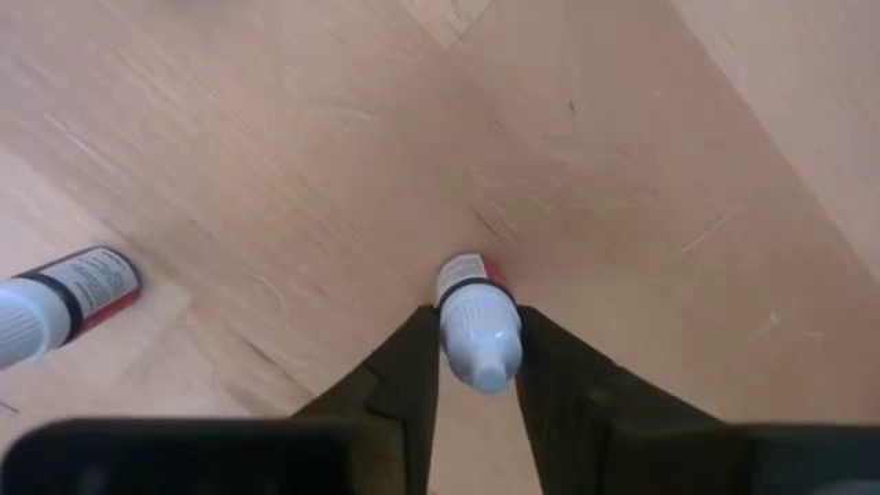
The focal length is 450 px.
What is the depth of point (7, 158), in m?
0.11
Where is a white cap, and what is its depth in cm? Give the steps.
Position in the image: (35, 316)
Endpoints: (35, 282), (35, 356)
Size in the image = 356 - 282 = 74 px
Actual size ≈ 1.6 cm
Depth = focal length × actual size / size in the image = 450 × 1.6 / 74 = 9.7 cm
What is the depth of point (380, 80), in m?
0.11
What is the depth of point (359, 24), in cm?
10.5
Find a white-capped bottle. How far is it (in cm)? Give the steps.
Position in the image: (72, 293)
Endpoints: (41, 266), (76, 336)
Size in the image = √((76 - 41)² + (336 - 266)²) = 78 px
Actual size ≈ 1.8 cm
Depth = focal length × actual size / size in the image = 450 × 1.8 / 78 = 10.4 cm
